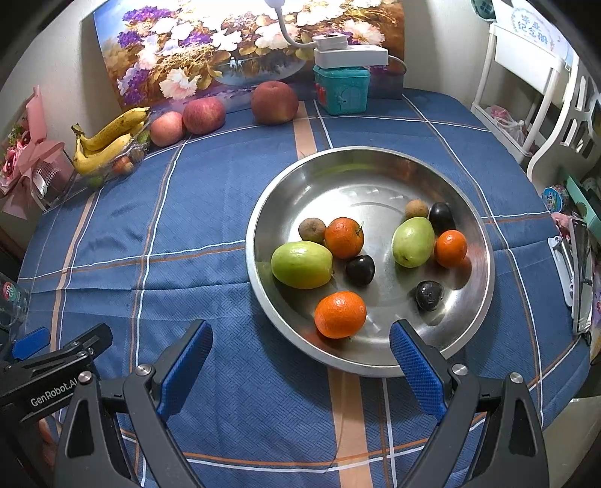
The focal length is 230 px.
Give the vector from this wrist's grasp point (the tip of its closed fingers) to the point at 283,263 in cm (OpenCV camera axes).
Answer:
(-1.3, -3.2, 5.1)

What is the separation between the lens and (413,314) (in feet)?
0.593

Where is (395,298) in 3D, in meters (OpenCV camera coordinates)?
(0.085, 0.036, 0.190)

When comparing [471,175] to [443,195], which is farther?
[471,175]

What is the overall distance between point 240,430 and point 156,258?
203mm

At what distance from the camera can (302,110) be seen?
0.344 metres

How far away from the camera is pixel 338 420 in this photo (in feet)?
0.481

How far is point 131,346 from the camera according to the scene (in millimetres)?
185

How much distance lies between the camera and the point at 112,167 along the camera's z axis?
0.303 m

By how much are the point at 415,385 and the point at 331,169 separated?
0.225 meters

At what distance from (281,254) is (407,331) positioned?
0.114 m

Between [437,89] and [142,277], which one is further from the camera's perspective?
[437,89]

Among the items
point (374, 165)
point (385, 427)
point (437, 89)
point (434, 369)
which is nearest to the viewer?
point (434, 369)

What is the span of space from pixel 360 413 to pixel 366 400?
0.012 m

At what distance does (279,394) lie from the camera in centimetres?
16.1

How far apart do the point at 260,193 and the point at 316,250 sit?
4.59 inches

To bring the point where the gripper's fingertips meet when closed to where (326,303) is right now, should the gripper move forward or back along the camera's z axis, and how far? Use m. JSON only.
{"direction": "forward", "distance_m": 0.035}

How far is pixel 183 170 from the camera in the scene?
0.295 metres

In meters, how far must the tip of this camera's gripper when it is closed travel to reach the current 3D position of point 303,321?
0.053

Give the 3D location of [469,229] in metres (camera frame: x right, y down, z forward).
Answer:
(0.175, -0.029, 0.190)

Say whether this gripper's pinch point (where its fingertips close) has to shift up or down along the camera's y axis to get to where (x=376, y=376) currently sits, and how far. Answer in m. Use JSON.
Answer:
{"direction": "down", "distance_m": 0.043}

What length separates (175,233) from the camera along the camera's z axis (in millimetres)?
243

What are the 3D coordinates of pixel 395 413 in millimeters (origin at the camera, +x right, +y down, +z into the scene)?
(78, 125, 143)

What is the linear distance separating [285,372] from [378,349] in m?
0.076

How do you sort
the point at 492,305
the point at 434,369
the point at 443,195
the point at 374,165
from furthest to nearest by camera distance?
the point at 374,165 → the point at 443,195 → the point at 492,305 → the point at 434,369

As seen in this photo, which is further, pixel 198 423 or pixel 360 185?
pixel 360 185

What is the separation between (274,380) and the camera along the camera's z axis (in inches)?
6.57
